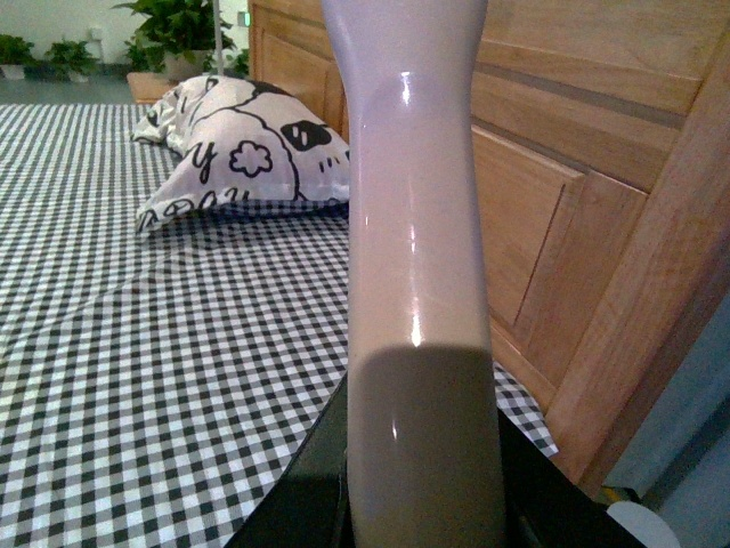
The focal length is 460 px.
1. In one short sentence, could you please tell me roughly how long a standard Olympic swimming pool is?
A standard Olympic swimming pool is 50 metres long.
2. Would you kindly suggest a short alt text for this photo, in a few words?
Glossy pale object before a checkered bed
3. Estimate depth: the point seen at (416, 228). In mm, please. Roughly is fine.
78
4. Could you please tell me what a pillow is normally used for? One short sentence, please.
A pillow is normally used to support the head while resting or sleeping.
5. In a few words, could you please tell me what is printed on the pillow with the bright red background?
The pillow is white, with black cartoon-style drawings and lettering.
